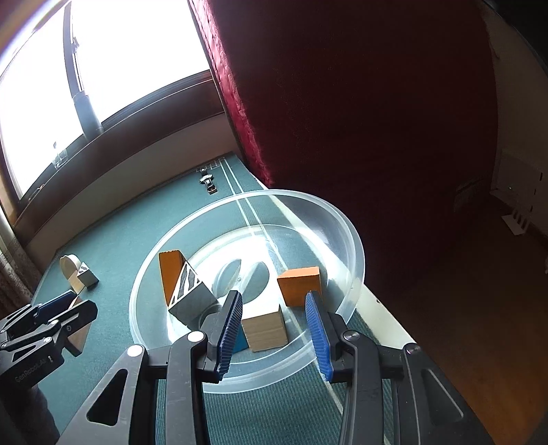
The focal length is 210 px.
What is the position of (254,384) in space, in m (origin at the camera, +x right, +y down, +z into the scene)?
(-0.011, 0.089, 0.092)

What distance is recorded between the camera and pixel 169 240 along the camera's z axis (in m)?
0.239

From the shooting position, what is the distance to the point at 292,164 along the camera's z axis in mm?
386

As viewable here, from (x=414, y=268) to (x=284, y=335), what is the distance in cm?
82.3

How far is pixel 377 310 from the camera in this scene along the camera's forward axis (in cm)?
14.5

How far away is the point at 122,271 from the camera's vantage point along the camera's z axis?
0.268 metres

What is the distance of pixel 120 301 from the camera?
0.707ft

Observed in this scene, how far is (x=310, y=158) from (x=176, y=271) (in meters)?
0.307

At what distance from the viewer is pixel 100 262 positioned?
314 mm

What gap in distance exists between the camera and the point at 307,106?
33.8cm

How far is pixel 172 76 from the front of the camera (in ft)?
1.766

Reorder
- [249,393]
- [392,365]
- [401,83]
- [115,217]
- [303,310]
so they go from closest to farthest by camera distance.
[392,365], [249,393], [303,310], [401,83], [115,217]

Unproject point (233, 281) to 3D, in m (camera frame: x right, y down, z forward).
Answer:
(-0.041, 0.058, 0.203)

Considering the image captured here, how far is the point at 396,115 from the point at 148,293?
1.842 ft

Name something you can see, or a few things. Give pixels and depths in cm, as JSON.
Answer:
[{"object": "pale wooden cube", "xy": [265, 330], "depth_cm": 13.8}]

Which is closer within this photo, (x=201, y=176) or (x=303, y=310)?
(x=303, y=310)

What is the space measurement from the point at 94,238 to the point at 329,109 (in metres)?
0.645

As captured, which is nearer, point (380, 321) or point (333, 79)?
point (380, 321)
